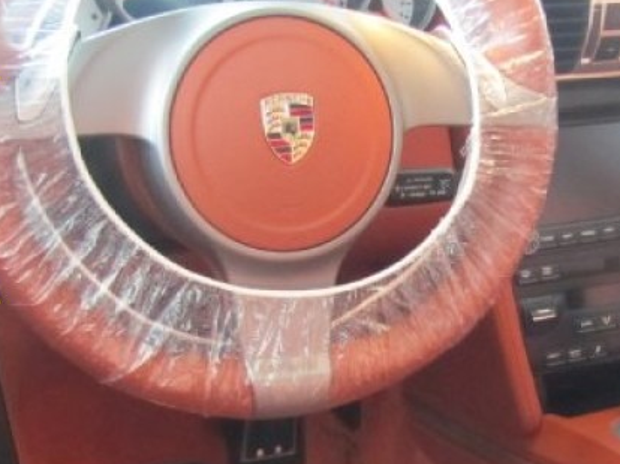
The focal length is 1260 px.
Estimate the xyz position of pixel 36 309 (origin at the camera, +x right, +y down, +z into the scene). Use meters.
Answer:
(-0.20, 0.06, 0.96)

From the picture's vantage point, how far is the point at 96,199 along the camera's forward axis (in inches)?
38.4

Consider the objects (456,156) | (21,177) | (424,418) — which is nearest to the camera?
(21,177)

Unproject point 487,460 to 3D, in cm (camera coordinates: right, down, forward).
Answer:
(23, 30, 164)

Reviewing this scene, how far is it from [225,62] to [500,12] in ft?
0.81

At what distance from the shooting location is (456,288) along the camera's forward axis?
1066 mm

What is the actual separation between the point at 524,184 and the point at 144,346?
0.35 meters

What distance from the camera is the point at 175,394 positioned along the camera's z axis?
99cm

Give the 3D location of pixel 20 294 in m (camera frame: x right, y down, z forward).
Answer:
(-0.21, 0.05, 0.96)

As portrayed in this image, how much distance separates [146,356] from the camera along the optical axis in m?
0.98

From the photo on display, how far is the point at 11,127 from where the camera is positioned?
0.94m

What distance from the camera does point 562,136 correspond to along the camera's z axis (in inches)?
61.7

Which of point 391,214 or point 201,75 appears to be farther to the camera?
point 391,214

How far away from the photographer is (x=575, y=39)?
151cm

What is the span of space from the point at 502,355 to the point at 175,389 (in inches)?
24.6

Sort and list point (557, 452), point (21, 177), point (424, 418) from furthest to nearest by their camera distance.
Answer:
1. point (424, 418)
2. point (557, 452)
3. point (21, 177)

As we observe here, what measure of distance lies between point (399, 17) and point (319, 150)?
389 mm

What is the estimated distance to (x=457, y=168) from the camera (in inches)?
51.1

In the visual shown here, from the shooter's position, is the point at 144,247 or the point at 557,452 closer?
the point at 144,247

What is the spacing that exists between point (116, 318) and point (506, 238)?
336mm

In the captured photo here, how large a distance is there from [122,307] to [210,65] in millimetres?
195

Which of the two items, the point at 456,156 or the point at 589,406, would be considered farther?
the point at 589,406

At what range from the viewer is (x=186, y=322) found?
3.28 feet
